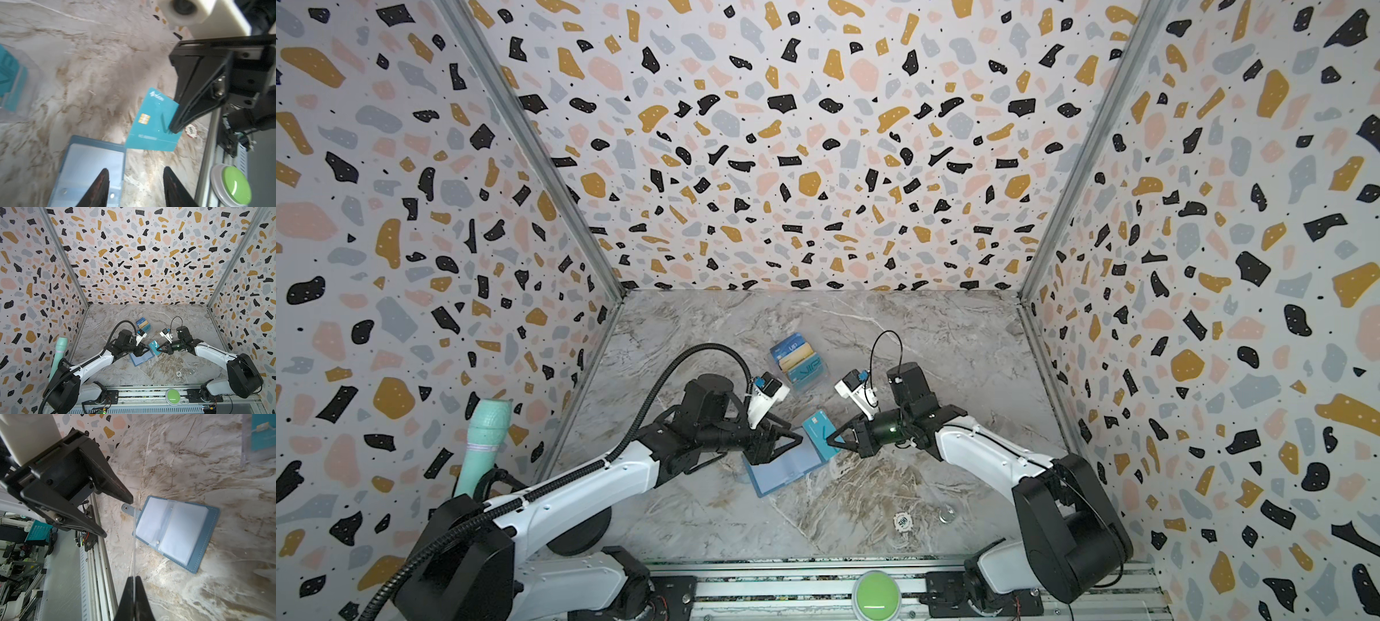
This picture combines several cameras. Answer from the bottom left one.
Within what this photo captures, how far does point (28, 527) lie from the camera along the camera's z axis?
1040 mm

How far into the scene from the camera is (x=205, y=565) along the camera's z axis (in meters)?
0.176

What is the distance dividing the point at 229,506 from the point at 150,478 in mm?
194

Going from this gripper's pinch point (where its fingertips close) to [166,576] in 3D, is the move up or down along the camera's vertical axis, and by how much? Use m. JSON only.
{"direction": "down", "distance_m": 0.047}

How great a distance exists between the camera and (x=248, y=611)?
0.137 m

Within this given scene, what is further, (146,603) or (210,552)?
(210,552)

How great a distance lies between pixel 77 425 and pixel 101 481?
53.6 centimetres

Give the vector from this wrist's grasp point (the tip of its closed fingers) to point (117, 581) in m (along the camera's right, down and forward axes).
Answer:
(-0.047, 0.094, 0.184)

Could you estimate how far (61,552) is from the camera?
1.908 feet

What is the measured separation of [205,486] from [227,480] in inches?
1.20

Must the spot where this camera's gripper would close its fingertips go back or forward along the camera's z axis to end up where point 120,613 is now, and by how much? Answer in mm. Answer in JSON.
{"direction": "back", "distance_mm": 34}

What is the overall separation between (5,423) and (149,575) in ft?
0.832

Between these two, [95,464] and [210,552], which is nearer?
[95,464]

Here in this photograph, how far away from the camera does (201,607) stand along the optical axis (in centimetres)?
16.4

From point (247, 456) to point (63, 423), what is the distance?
64.6 cm

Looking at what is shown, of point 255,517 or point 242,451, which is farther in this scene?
point 242,451

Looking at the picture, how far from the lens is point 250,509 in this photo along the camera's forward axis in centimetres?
16.3

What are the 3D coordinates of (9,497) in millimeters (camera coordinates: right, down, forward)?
(-352, -51, 303)

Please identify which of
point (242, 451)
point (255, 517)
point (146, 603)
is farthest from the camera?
point (242, 451)

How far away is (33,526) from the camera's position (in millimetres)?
703

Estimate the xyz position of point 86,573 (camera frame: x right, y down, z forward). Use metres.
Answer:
(-0.165, 0.169, 0.368)

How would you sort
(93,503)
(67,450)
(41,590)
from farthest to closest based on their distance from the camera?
(41,590)
(93,503)
(67,450)

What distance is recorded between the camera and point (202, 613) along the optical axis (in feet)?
0.527

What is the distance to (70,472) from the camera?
132mm

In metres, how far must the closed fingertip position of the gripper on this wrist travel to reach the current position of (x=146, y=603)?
0.030

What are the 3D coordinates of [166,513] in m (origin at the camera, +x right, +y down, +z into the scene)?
(0.056, -0.008, 0.235)

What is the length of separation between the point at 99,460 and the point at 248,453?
222mm
